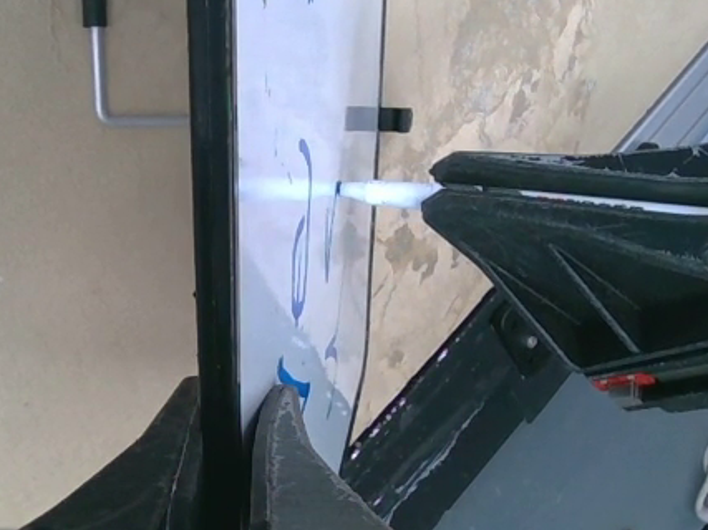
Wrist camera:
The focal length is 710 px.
Judging from the image, how far is the metal hex key at (100, 24) from the spot at pixel (484, 78)? Answer in m. Roughly is fine. Tell me briefly.
Answer:
I get 0.25 metres.
Judging from the image, how far is the spot at pixel (455, 25) from the spot at pixel (703, 169)? Answer in m. Roughly is fine. Tell me briefly.
Answer:
I get 0.25 metres.
Judging from the image, how far is the spot at pixel (105, 270) from the spot at pixel (168, 366)? Answer in m. Roughly is fine. Tell me briefly.
Answer:
I get 0.06 metres.
Judging from the image, how far is the spot at pixel (513, 0) from the spot at pixel (592, 91)? Answer in m. Roughly is fine. Tell me briefly.
Answer:
I get 0.11 metres.
I want to know how far the metal hex key at (100, 24) is from the camera. Answer in m. Roughly is fine. Tell me briefly.
Answer:
That's 0.30 metres.
